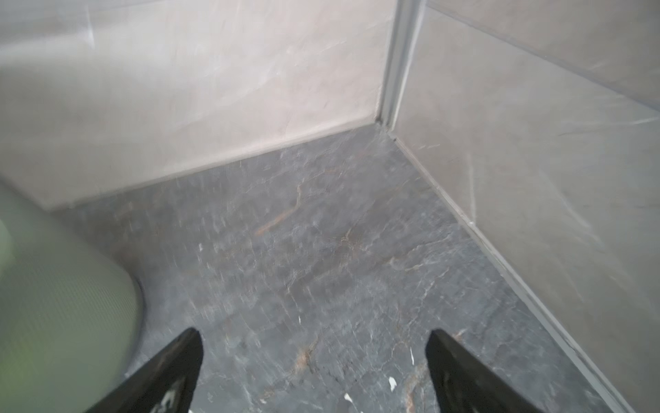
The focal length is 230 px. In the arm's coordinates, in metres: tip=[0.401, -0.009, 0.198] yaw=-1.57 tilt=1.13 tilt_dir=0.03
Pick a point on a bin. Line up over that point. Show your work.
Bin: at (53, 304)
Spot straight below the gripper: (322, 376)
Offset right in the picture: about -0.226 m
Offset up in the picture: about 0.042 m
Picture right, in the arm's axes = (cos(yaw), sin(yaw)) = (cos(-1.57), sin(-1.57)) = (0.001, -1.000)
Picture up, in the arm's axes = (-sin(yaw), cos(yaw)) = (1.000, 0.001)
Move = offset right * picture right + offset up * picture up = -0.226 * (0.001, -1.000) + 0.042 * (1.000, 0.001) = (0.042, 0.226) m
New position = tip + move = (0.401, -0.009) + (0.042, 0.226) = (0.443, 0.217) m
Length of the move = sqrt(0.042^2 + 0.226^2) = 0.230 m
Already lined up (within 0.02 m)? 0.230 >= 0.02, so no
